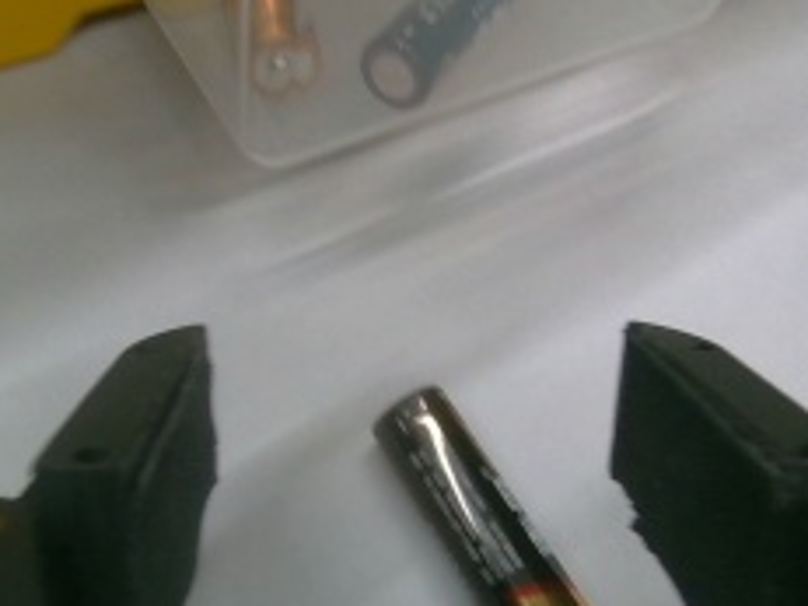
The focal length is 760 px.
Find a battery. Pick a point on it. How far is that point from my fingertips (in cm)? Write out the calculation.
Where the fingertips would meet: pixel (408, 383), depth ≈ 11.4 cm
Battery: pixel (494, 537), depth ≈ 11.5 cm
Forward = object depth − fingertip depth = 11.5 − 11.4 = 0.1 cm
Right of the fingertips ≈ 1.3 cm
Down from the fingertips ≈ 2.3 cm
Distance = √(forward² + right² + down²) = √(0.1² + 1.3² + 2.3²) = 2.6 cm
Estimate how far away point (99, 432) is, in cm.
7.2
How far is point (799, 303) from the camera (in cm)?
16.3
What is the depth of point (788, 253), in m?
0.170
